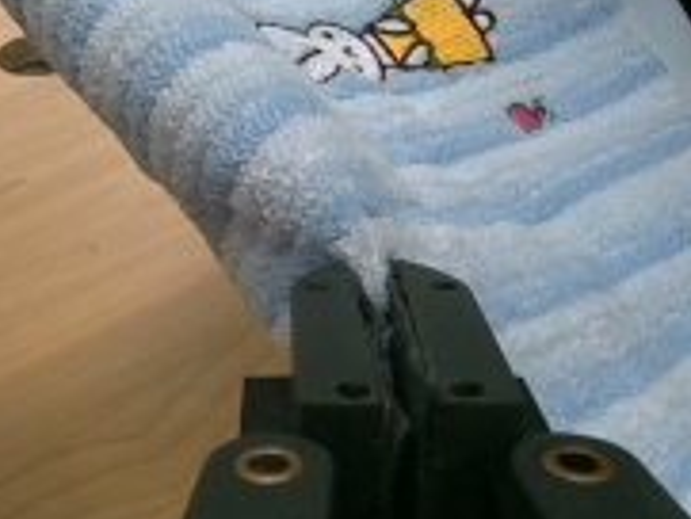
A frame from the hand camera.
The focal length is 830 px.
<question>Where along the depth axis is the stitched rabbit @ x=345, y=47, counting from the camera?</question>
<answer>7.1 inches</answer>
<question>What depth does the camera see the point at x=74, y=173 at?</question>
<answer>15.4 inches</answer>
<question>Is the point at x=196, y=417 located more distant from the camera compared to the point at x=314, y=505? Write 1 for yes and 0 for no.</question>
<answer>1</answer>
